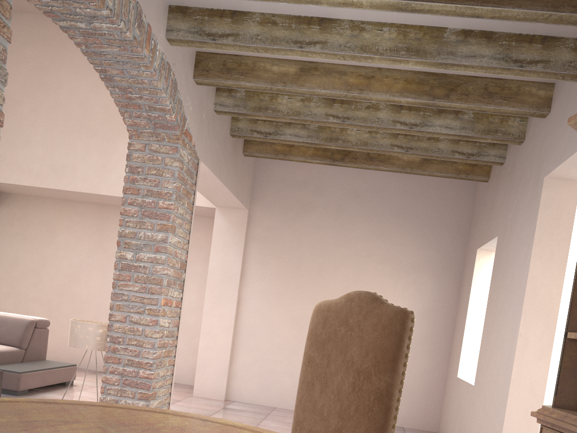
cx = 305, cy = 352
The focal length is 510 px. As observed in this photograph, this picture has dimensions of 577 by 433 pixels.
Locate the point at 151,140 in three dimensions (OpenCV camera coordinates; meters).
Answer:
(-1.12, -1.54, 3.69)

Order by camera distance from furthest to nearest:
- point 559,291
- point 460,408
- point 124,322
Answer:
point 460,408, point 124,322, point 559,291

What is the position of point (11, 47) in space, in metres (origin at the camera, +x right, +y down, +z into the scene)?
(-3.55, -3.69, 6.17)

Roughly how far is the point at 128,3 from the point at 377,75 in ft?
5.54

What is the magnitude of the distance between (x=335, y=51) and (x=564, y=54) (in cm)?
133

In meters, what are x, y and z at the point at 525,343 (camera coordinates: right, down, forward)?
(1.50, -0.07, 3.48)

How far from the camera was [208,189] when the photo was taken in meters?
5.09

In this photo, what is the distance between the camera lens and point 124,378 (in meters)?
3.81

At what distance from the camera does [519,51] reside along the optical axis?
297cm

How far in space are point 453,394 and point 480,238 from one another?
1.60 meters

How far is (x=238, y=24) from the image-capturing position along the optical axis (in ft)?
10.3

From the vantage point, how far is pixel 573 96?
10.1 feet

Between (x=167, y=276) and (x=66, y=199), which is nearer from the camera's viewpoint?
(x=167, y=276)

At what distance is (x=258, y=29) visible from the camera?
123 inches

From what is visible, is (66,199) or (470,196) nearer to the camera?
(470,196)

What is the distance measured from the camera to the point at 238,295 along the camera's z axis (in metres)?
6.02

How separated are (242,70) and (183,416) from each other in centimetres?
305

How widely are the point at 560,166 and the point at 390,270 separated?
109 inches

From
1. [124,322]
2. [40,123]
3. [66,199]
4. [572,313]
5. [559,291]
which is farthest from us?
[66,199]

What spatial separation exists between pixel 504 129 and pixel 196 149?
95.2 inches

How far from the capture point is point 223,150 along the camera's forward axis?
183 inches

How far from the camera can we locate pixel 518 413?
11.5 ft
